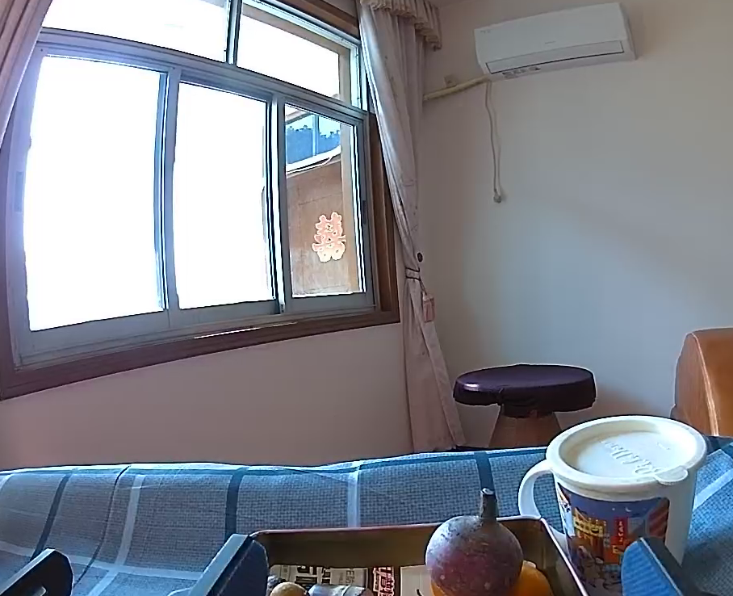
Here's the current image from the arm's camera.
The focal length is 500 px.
How far away from the viewer does pixel [583, 82] sit?
=> Somewhere near 2.20m.
If I drew a straight line from pixel [695, 264] to pixel [395, 258], how long would it be?
=> About 1.45m.
Which is nearer to the camera, would you say: pixel [555, 107] or pixel [173, 135]?
=> Going with pixel [173, 135].
I'd like to know how much farther pixel [695, 264] is than pixel [228, 529] from where the camera is.
=> My estimate is 1.56m.
Calculate the distance from pixel [371, 154] to pixel [173, 135].
=> About 1.11m, straight-line.
What's the camera's distance to pixel [395, 258]?
=> The camera is 2.48m from pixel [395, 258].
Along the viewing direction, how far away is pixel [371, 154]?
=> Looks like 2.44m.
